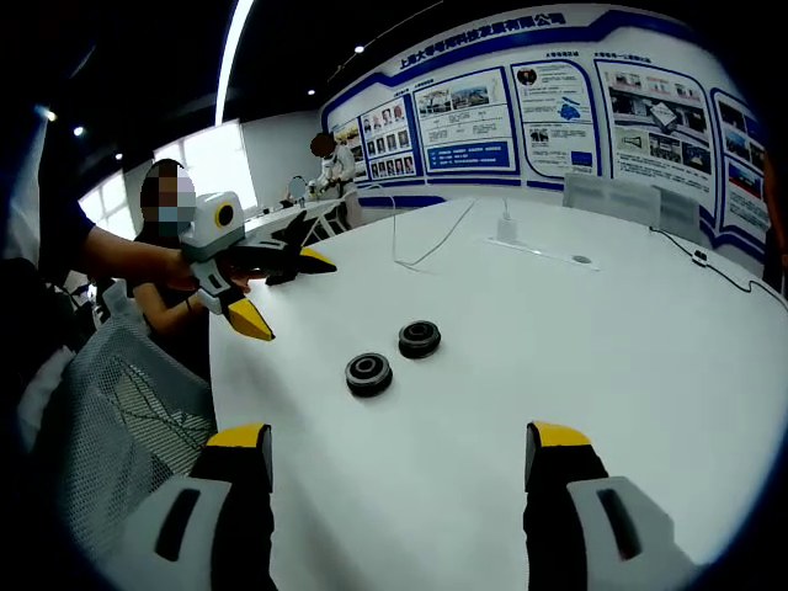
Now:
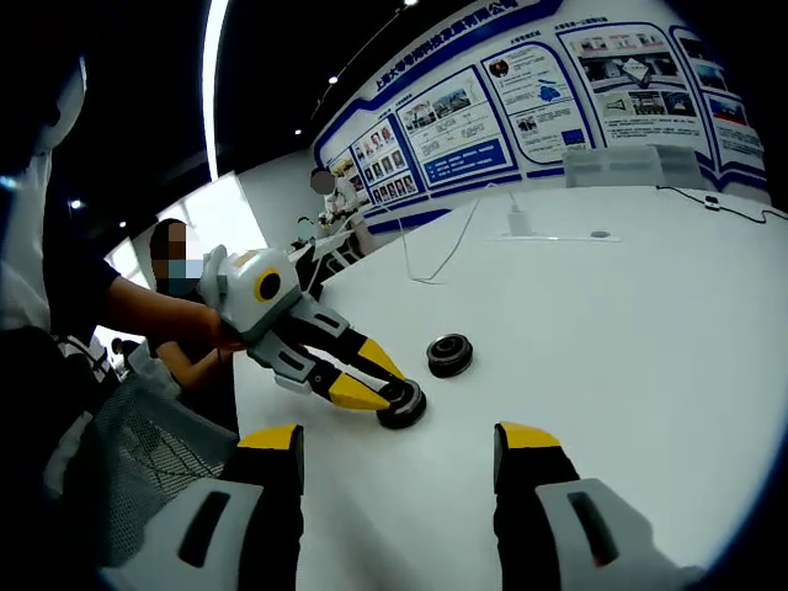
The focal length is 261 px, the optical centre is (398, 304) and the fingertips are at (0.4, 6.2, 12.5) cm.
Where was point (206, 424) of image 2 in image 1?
[178, 368]
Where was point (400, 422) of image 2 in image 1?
[366, 391]
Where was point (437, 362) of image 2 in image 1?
[407, 344]
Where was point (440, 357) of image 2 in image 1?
[410, 340]
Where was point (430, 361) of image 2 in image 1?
[401, 341]
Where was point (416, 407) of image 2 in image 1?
[383, 380]
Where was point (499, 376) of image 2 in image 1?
[462, 366]
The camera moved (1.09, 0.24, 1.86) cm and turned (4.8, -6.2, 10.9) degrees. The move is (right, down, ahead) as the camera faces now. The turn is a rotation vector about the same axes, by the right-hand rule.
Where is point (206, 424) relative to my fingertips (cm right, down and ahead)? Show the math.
In image 1: (178, 368)
Lens distortion: too large to triangulate
Depth by eye ≈ 22.3 cm
Right of the camera ≈ -22.9 cm
Down from the camera ≈ 14.2 cm
From the fingertips = (right, down, depth) - fingertips = (-22.9, 14.2, 22.3) - (0.4, 6.2, 12.5) = (-23.3, 8.0, 9.8) cm
Between the fingers? no
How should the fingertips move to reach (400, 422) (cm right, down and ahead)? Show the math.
In image 1: (366, 391)
Lens distortion: small
With the camera's turn undone = (366, 391) rotated by (-4.8, 6.2, -10.9) degrees = (413, 418)
Disparity in x = 413 - 400 = 13 px
Pixels from centre = 413 - 398 = 15 px
Depth = (focal length · move right - pixels from centre · move ahead) / disparity = (261 · 1.09 - 15 · 1.86) / 13 = (284.49 - 27.9) / 13 = 256.59 / 13 = 19.7 cm
Right of the camera ≈ 0.2 cm
Down from the camera ≈ 9.6 cm
From the fingertips = (right, down, depth) - fingertips = (0.2, 9.6, 19.7) - (0.4, 6.2, 12.5) = (-0.2, 3.4, 7.2) cm
Between the fingers? no
